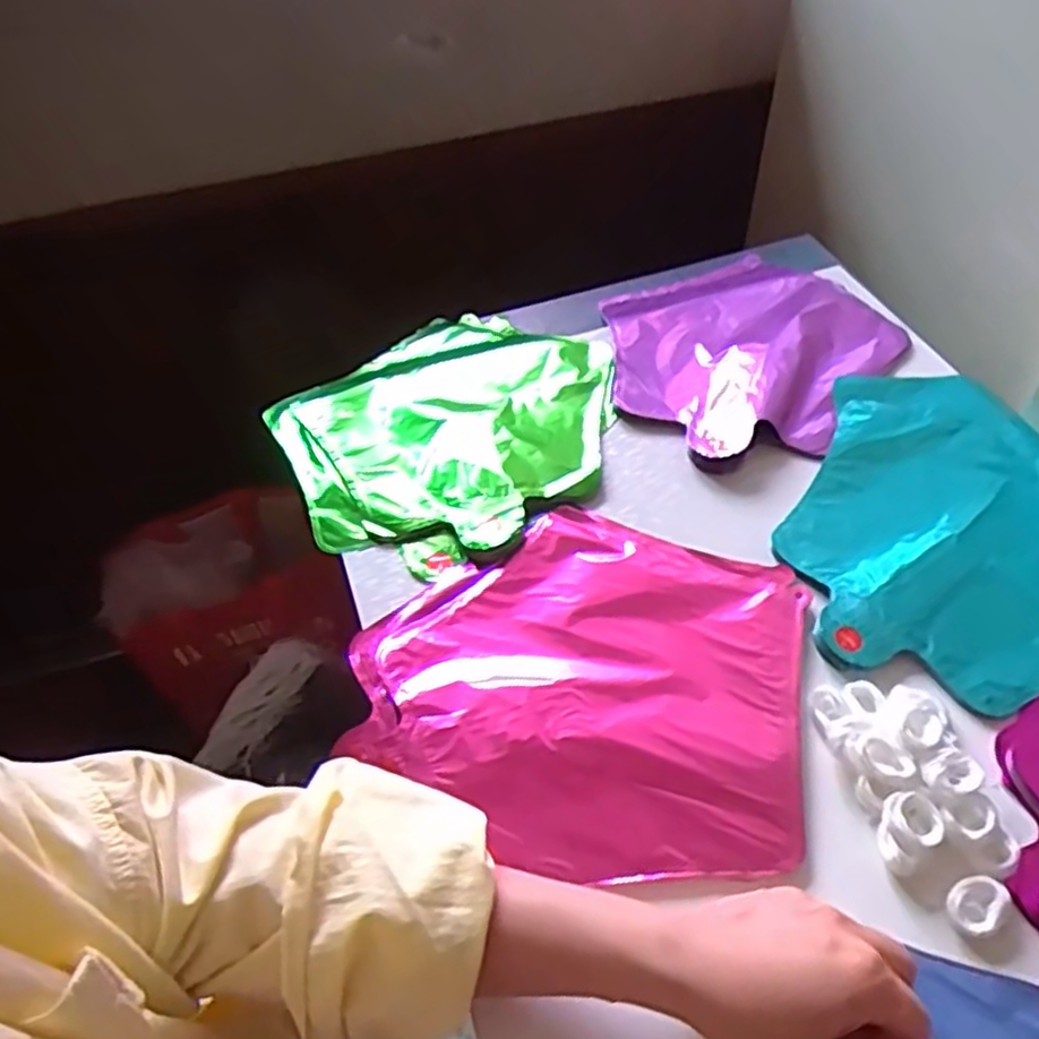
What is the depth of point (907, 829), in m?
0.380
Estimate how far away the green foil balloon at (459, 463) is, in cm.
60.4
